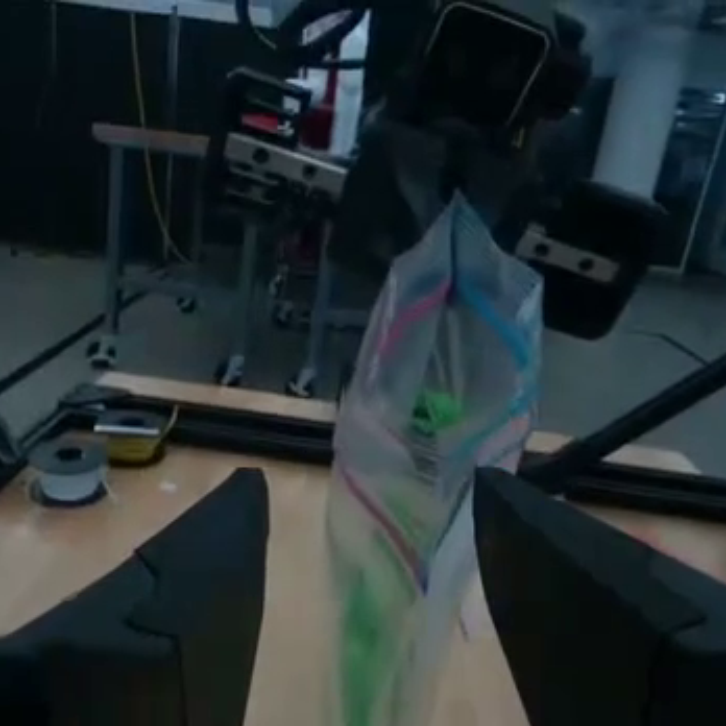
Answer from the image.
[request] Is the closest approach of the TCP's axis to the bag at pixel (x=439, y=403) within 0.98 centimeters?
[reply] no
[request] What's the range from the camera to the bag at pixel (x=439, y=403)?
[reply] 17.6 centimeters
